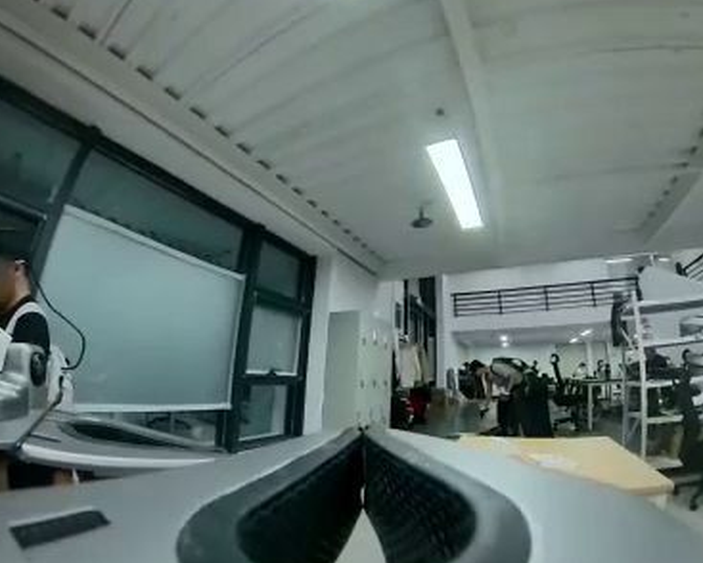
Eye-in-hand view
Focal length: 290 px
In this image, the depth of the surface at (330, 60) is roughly 142 cm.
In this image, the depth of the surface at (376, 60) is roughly 140 cm.
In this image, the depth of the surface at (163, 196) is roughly 208 cm.
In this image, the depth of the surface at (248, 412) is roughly 264 cm.
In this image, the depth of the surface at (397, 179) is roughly 245 cm.
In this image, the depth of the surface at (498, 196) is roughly 224 cm.
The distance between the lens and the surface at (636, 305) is 216 cm.
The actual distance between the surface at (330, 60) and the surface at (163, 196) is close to 164 cm.
